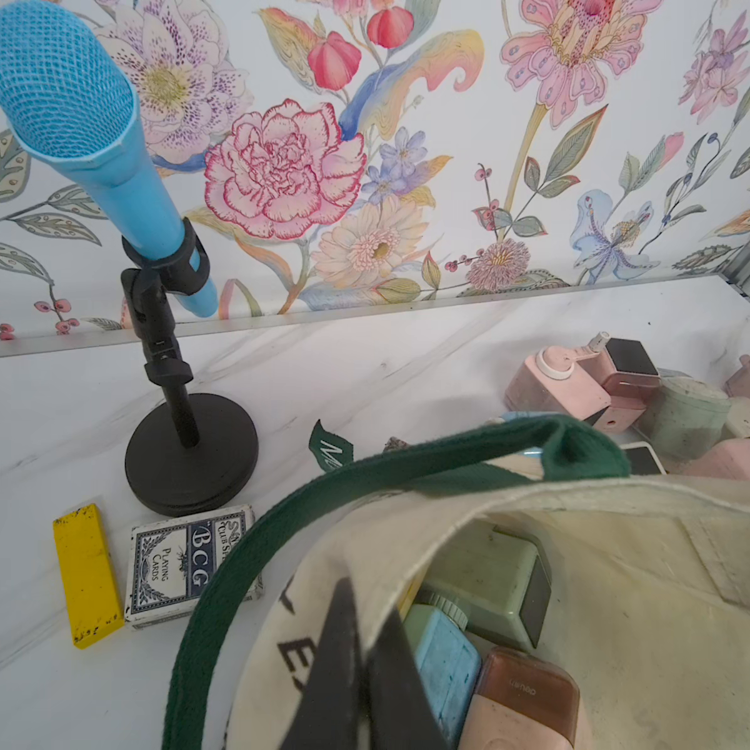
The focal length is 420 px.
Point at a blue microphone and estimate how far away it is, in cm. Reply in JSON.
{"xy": [65, 95], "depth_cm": 15.1}
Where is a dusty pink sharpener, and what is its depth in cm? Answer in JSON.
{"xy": [735, 459], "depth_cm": 35.4}
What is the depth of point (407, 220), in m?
0.477
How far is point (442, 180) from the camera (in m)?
0.453
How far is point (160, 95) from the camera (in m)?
0.335
